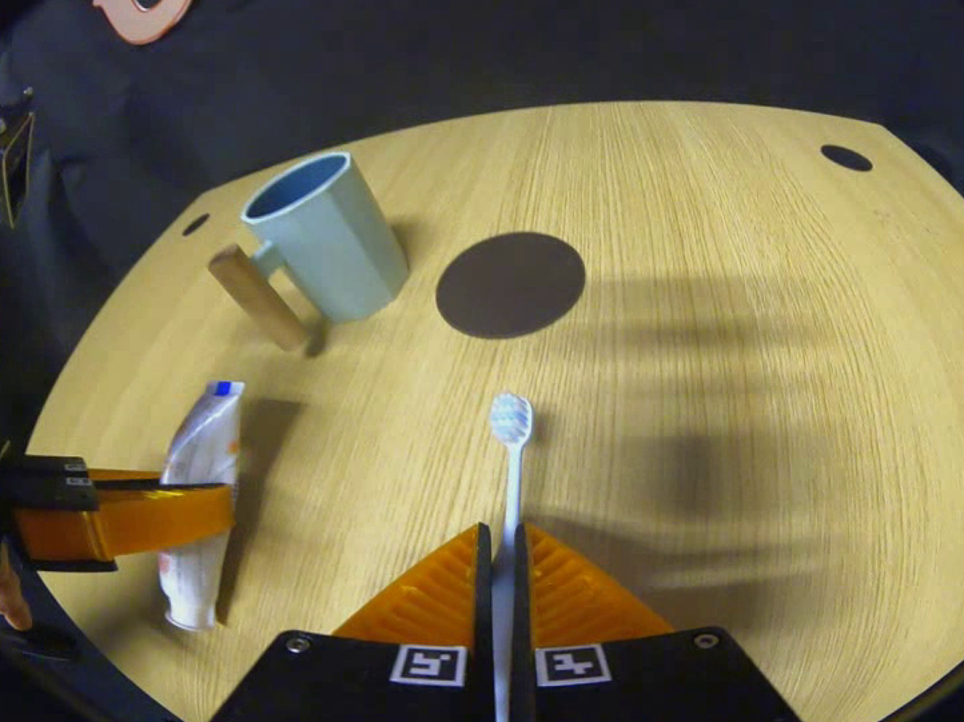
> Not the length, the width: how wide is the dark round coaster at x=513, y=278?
8.8 centimeters
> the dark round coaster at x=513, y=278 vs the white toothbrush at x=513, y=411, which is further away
the dark round coaster
